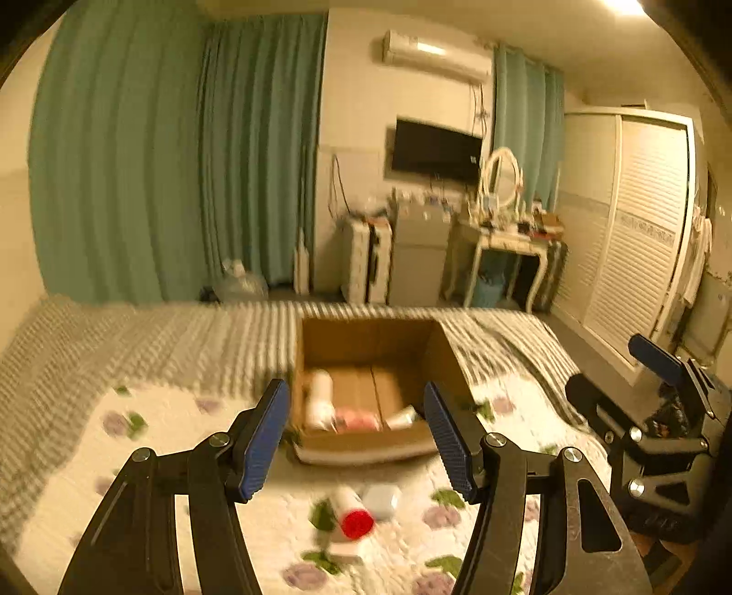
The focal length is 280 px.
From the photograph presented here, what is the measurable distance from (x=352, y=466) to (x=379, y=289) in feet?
5.368

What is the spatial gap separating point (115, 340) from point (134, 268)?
37.01 inches

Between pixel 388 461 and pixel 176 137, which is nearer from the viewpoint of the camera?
pixel 388 461

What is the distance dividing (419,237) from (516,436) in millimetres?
1602

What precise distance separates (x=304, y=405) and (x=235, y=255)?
6.666ft

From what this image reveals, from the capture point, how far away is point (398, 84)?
61.81 inches

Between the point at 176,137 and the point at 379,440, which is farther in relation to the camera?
the point at 176,137

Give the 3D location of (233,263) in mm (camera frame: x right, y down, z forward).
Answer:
(-703, -287, 1504)

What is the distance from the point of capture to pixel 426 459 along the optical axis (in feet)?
1.111

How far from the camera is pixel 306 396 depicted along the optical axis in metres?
0.399

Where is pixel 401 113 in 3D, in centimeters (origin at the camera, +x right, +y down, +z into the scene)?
(34.5, -148.6, 168.6)

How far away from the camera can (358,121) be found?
1712 mm

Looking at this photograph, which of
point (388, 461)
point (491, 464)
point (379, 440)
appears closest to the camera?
point (491, 464)

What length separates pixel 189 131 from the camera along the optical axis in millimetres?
1392

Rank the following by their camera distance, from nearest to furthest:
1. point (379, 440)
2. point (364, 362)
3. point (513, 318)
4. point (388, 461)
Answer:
point (379, 440) → point (388, 461) → point (364, 362) → point (513, 318)

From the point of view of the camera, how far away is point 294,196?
1.969 metres

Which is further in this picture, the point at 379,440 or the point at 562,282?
the point at 562,282

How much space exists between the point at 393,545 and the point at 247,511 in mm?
169

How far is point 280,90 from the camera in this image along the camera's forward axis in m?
1.535

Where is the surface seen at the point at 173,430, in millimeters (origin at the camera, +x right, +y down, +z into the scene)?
(-248, 159, 303)

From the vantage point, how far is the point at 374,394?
1.383ft

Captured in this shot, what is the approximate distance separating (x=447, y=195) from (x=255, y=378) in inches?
82.39

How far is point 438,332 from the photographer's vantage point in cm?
41.1
